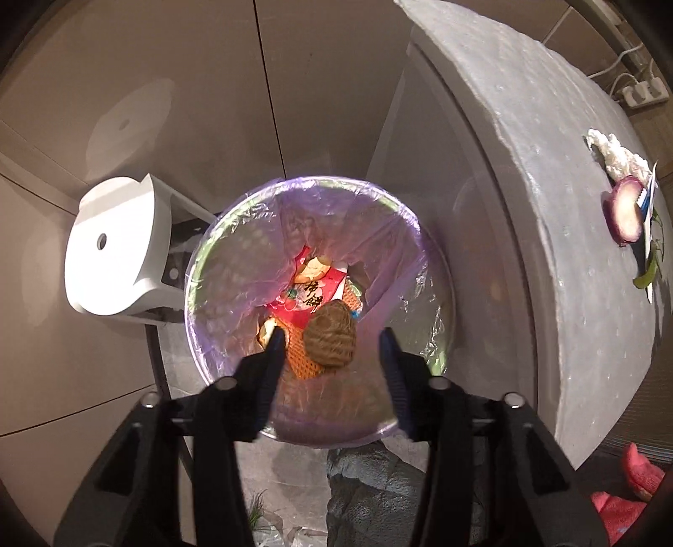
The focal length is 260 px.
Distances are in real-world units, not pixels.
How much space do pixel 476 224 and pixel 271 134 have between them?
1.351ft

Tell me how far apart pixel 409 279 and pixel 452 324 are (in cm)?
6.5

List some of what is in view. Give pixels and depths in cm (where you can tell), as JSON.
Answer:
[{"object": "bin", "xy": [198, 261], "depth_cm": 23.0}, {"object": "crumpled tissue", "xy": [614, 153]}, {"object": "red wrapper", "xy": [311, 294], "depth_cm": 40.4}, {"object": "brown ribbed husk", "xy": [330, 340]}, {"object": "white stool", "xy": [114, 248], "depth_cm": 34.4}, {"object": "blue-and-white packet", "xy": [647, 198]}]

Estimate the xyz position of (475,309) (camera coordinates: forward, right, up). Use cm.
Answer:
(19.1, 12.0, -3.0)

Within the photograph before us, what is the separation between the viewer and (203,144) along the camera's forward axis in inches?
15.86

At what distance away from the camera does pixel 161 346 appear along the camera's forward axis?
723 millimetres

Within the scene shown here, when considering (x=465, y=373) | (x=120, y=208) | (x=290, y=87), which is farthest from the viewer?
(x=120, y=208)

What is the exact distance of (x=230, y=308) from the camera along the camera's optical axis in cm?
27.8

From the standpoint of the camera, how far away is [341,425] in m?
0.22

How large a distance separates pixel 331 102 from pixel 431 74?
0.875ft

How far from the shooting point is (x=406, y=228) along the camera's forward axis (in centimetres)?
24.9

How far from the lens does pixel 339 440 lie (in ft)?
0.68

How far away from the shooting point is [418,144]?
232mm

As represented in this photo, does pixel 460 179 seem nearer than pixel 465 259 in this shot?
Yes

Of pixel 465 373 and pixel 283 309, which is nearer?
pixel 465 373

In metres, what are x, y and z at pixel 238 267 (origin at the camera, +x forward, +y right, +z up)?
(0.275, -0.103, 0.007)

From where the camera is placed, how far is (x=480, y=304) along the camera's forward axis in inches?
7.20

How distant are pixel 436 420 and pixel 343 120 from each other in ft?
1.62
